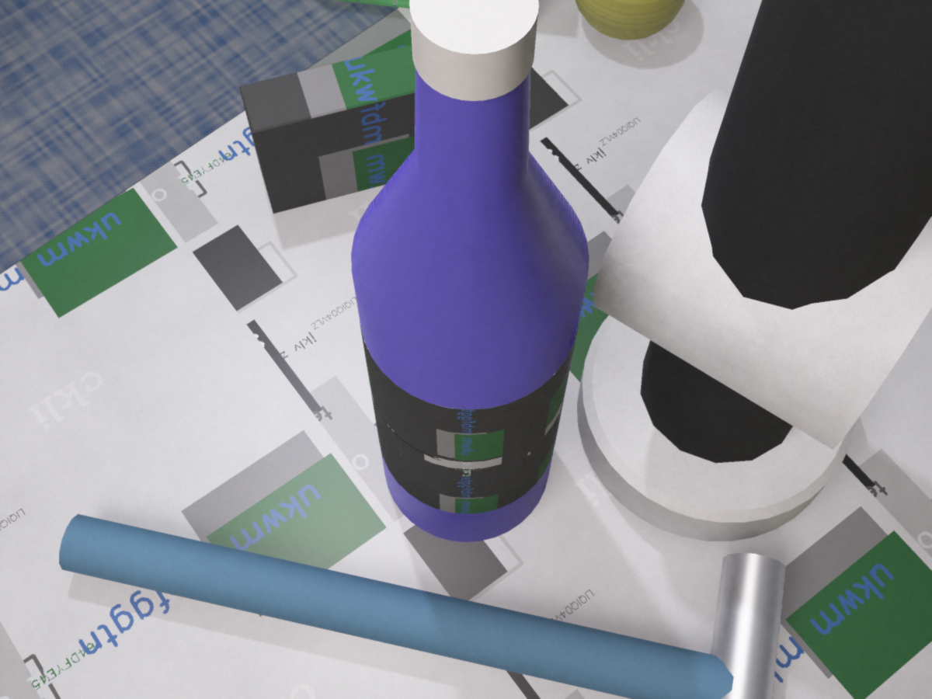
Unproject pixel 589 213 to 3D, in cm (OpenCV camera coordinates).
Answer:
(6.3, -6.9, 60.6)

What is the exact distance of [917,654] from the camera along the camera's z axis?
0.510m

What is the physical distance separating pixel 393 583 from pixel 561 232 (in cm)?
22.4

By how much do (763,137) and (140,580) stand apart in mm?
319

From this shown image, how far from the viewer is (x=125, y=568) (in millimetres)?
501

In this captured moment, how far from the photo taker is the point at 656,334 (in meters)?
0.427

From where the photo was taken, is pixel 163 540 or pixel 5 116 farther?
pixel 5 116

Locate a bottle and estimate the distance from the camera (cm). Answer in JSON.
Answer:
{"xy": [469, 282], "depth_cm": 34.3}

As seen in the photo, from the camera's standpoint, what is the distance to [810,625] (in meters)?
0.515

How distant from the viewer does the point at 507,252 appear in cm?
33.9

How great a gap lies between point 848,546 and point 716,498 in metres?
0.074

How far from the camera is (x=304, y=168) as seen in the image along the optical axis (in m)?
0.579

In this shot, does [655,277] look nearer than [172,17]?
Yes

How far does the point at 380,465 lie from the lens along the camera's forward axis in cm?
54.6

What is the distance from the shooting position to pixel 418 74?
29.3 cm

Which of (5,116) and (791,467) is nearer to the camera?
(791,467)

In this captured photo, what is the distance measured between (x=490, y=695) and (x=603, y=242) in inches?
9.04

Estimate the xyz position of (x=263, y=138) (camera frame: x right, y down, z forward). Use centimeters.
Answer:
(-9.3, -9.7, 54.9)
